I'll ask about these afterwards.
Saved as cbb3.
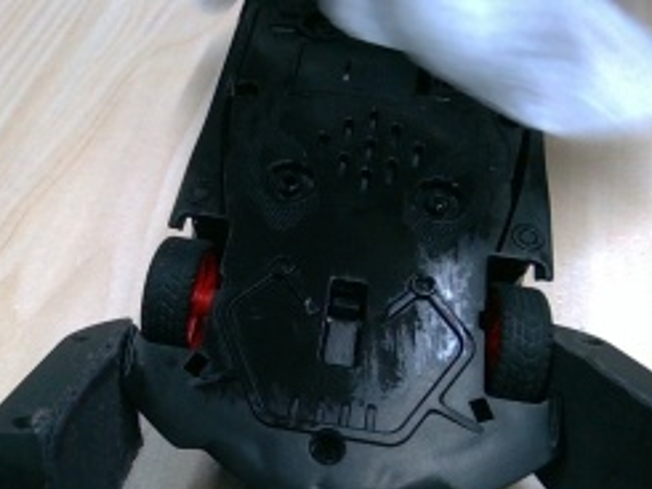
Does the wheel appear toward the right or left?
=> left
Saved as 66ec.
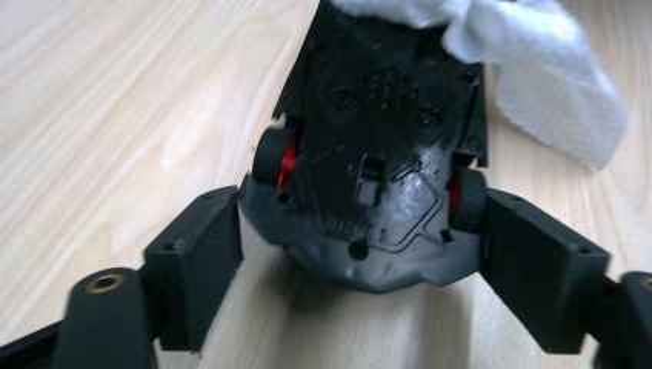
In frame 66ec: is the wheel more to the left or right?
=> right
